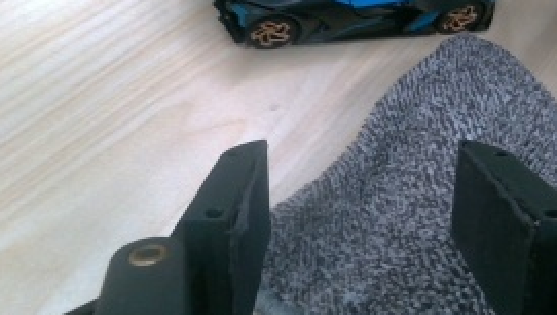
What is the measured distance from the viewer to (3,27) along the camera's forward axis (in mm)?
191

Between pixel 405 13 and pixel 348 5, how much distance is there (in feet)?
0.10

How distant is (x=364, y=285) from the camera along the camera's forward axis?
0.400ft

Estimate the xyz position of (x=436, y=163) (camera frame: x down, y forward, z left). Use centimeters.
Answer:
(0.2, 15.9, -5.8)

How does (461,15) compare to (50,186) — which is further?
(461,15)

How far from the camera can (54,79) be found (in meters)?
0.18

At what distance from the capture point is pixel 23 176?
0.17m

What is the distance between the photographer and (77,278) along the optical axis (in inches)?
6.07

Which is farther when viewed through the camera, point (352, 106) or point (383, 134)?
point (352, 106)

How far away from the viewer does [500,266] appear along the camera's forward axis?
76 mm

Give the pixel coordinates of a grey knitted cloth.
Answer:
(438,241)

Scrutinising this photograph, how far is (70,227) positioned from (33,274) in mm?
18

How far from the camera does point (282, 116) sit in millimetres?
186

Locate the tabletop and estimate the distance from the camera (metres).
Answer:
(38, 87), 0.182 metres

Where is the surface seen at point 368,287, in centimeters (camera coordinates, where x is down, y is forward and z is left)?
(3.5, 12.1, -2.5)

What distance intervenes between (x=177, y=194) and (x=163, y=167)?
0.040 ft

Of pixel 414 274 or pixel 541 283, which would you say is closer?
pixel 541 283

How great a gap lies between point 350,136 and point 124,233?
0.307 ft

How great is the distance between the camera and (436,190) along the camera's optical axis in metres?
0.15
